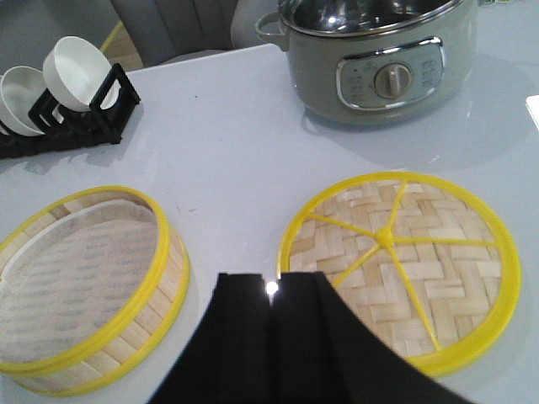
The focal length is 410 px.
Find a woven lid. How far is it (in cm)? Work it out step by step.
Location: (414, 252)
Opposite edges: (319, 193), (506, 323)
Apparent size = sqrt((506 - 319)**2 + (323 - 193)**2) = 228 px
Real size ~ 21.7 cm
Distance = focal length * real size / apparent size = 410 * 21.7 / 228 = 39.0 cm
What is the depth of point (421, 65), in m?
0.464
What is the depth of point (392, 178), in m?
0.461
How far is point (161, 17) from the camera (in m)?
1.432
